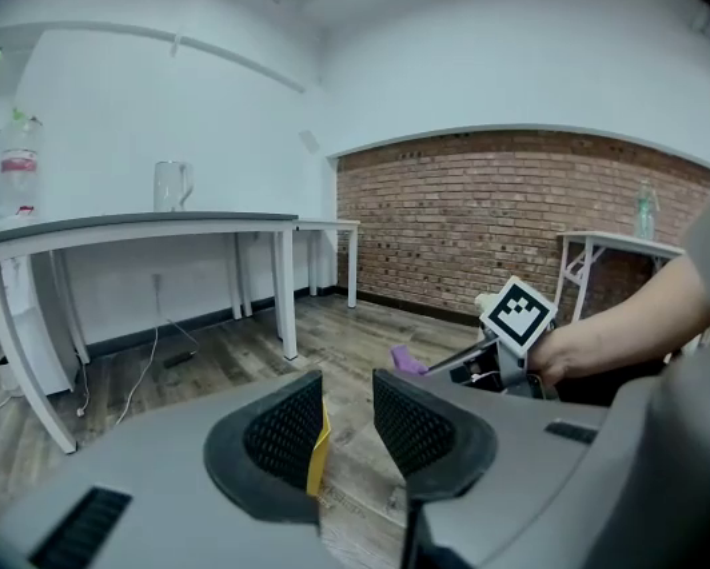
### Which is at less depth: the brick wall near (519, 226) or the spot at pixel (365, 265)?
The brick wall near (519, 226).

### Which is at less depth: the spot at pixel (390, 389) or the spot at pixel (227, 351)?
The spot at pixel (390, 389).

### Which is at less depth: the spot at pixel (362, 430) or the spot at pixel (303, 353)?
The spot at pixel (362, 430).

### Which is at less depth: the spot at pixel (212, 225) or the spot at pixel (274, 396)?
The spot at pixel (274, 396).

### Tell me the distance between the brick wall near (519, 226) and the spot at pixel (362, 430).
Roughly 154.7 centimetres.

### What's the as-the-crow-flies distance from the spot at pixel (227, 351) to the spot at pixel (365, 265)?
Roughly 137.8 centimetres.

